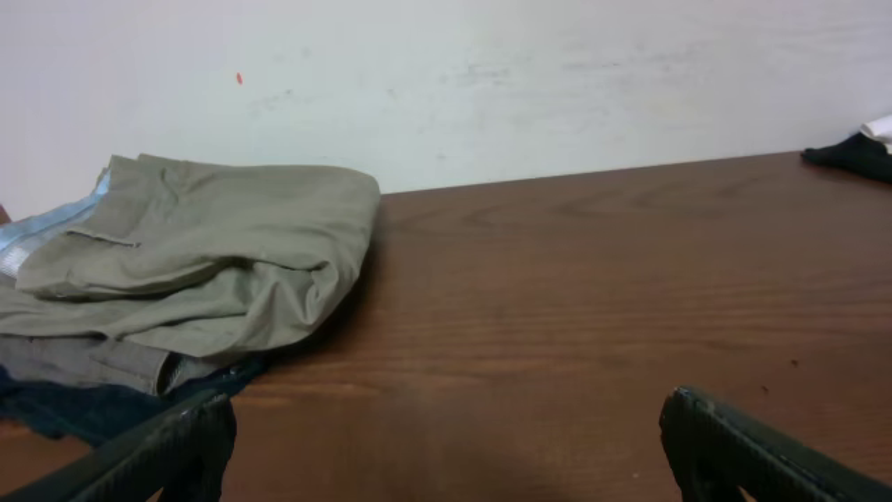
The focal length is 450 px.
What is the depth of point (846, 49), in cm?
56.7
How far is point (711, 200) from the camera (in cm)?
52.8
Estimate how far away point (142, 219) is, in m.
0.417
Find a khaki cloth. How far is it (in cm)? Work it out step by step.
Pixel: (205, 267)
Endpoints: (41, 247), (358, 268)
Size in the image = sqrt((358 - 41)**2 + (268 - 247)**2) = 318 px
Physical size ~ 23.0 cm
Depth = focal length * physical size / size in the image = 450 * 23.0 / 318 = 32.5 cm
